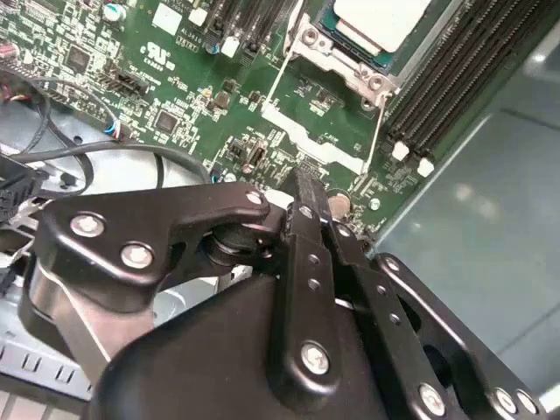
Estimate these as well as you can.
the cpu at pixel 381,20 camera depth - 195 mm
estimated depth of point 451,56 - 210 mm
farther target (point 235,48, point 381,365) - point 235,48
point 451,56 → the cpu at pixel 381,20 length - 52 mm
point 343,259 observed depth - 108 mm
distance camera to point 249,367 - 61 mm
